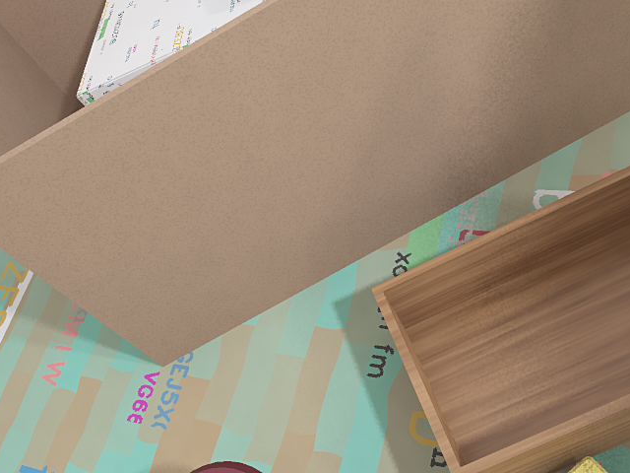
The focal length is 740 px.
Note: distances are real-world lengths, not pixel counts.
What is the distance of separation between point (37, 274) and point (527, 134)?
1.025ft

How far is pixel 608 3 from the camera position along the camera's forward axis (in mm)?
421

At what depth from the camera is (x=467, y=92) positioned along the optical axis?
1.419ft

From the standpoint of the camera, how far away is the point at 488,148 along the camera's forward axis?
479mm

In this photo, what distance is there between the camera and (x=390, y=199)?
481 mm

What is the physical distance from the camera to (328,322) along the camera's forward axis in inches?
19.74

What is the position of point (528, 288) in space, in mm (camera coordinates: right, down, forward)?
(131, 32, 462)

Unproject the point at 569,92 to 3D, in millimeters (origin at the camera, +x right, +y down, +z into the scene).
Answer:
(158, -90, 467)

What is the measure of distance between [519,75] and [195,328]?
0.27 metres

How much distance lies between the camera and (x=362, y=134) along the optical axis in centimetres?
42.7

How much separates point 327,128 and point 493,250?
12.1 centimetres

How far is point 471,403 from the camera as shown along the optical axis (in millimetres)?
438

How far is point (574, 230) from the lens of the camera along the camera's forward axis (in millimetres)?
445

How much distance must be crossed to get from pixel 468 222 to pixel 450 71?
124 mm

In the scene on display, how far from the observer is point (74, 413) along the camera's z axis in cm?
53.5

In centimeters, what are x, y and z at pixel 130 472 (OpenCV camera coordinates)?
(-12.3, 15.8, 49.5)

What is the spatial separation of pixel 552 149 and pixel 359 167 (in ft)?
0.48

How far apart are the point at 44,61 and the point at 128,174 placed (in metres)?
0.28
